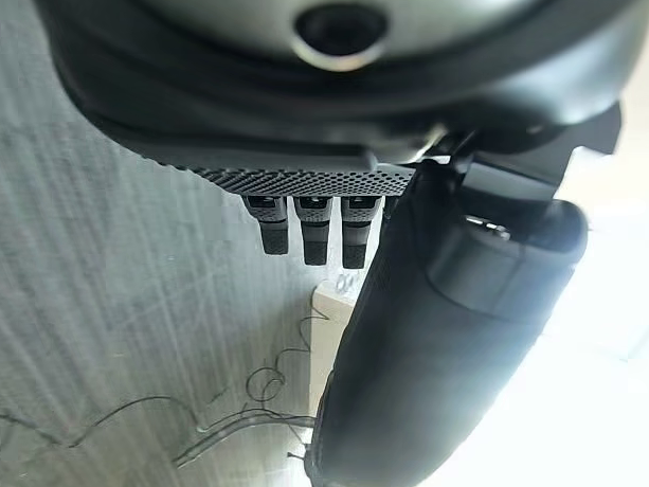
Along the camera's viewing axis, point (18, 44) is 0.528 metres out.
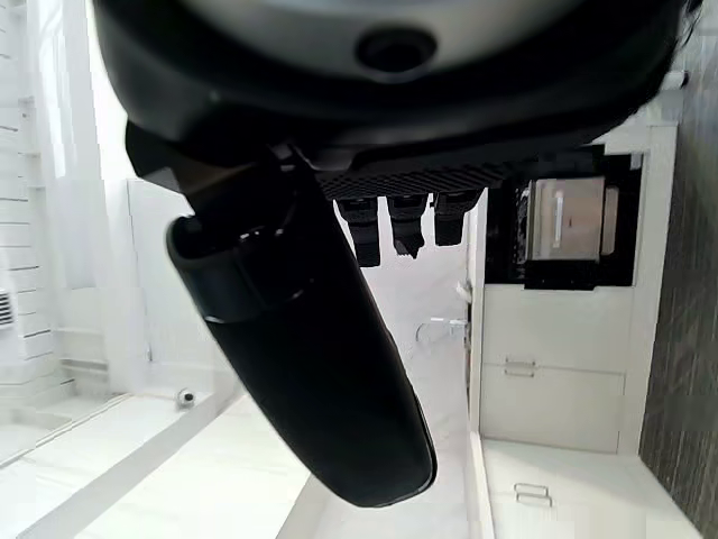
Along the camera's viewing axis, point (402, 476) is 0.083 metres out.
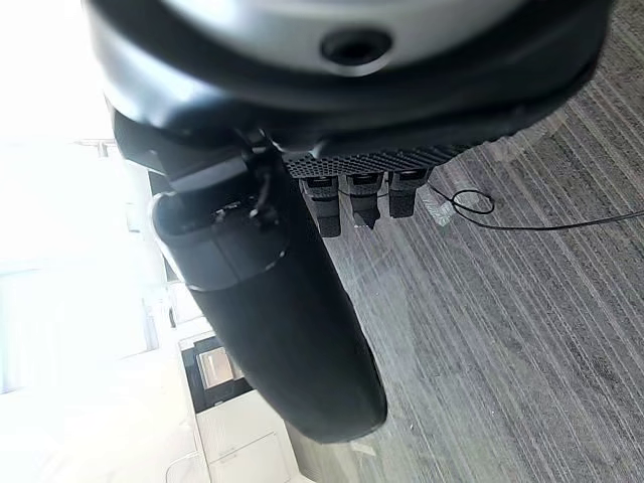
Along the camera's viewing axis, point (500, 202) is 0.735 metres out.
